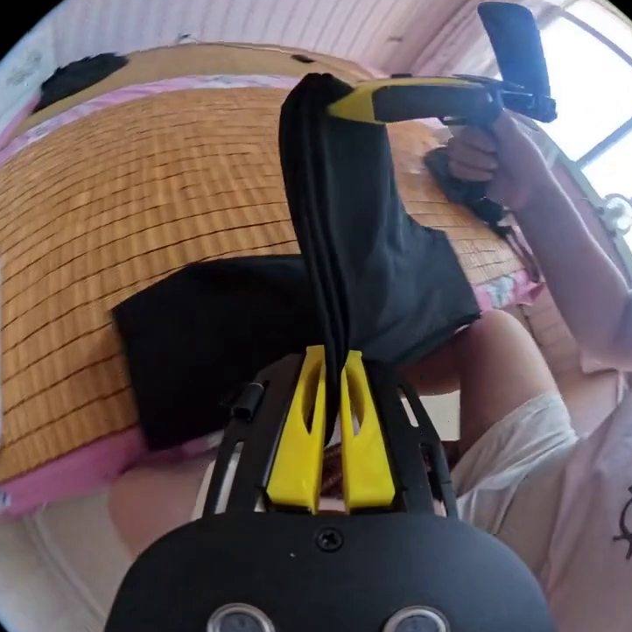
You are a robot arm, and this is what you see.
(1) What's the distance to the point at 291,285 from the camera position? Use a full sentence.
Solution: The distance from the camera to the point at 291,285 is 32.1 cm.
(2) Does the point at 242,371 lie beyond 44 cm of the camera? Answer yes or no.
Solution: no
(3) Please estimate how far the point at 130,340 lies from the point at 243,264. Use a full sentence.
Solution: The estimated distance from the point at 243,264 to the point at 130,340 is 16.6 cm.
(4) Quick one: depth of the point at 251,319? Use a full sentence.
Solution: Looking through the camera, the point at 251,319 is about 29.2 cm away.
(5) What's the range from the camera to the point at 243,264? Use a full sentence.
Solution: From the viewpoint of this photo, the point at 243,264 is 31.3 cm away.
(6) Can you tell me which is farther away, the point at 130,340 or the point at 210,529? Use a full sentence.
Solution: Of the pair the point at 130,340 and the point at 210,529, the one farther out is the point at 130,340.
